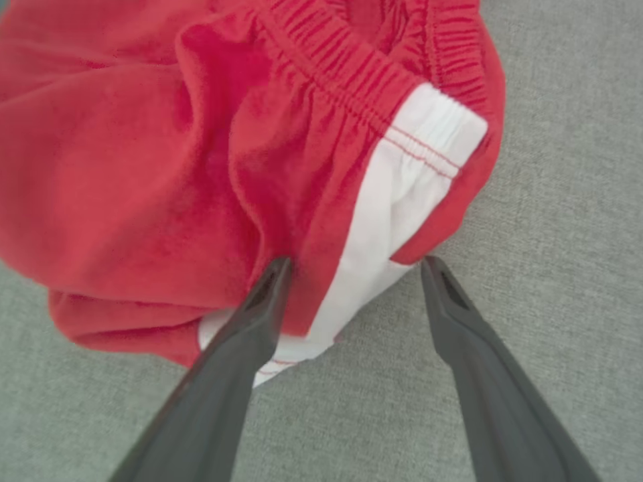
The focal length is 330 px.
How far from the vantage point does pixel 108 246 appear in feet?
0.290

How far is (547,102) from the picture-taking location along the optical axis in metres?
0.119

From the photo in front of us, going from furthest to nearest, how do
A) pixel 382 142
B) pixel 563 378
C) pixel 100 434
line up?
1. pixel 100 434
2. pixel 563 378
3. pixel 382 142

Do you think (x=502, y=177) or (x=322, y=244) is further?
(x=502, y=177)

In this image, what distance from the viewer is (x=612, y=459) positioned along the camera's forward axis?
0.104 metres

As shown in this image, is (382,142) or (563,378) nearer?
(382,142)

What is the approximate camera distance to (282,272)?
9.2 centimetres

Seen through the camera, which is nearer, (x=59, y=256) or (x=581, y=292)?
(x=59, y=256)

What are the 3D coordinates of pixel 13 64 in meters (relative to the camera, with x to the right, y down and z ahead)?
(-0.095, -0.054, 0.102)

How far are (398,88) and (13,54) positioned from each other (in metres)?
0.120

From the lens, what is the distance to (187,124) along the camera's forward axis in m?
0.097

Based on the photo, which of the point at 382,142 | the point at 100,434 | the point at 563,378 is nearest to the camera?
the point at 382,142

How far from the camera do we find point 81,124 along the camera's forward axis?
9.5 centimetres

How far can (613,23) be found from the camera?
122 millimetres

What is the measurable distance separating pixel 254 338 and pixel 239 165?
4.6 cm

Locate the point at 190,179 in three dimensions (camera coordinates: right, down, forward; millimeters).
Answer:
(-36, -17, 94)

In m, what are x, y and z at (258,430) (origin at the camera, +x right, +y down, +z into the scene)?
(-0.022, 0.069, 0.121)

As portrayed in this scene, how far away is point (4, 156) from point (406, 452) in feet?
0.492

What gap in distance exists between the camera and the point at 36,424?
0.135 metres

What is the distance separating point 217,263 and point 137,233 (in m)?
0.022

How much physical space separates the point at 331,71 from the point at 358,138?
0.063 feet

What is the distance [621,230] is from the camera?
110 millimetres

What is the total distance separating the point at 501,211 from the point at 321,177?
2.86 inches
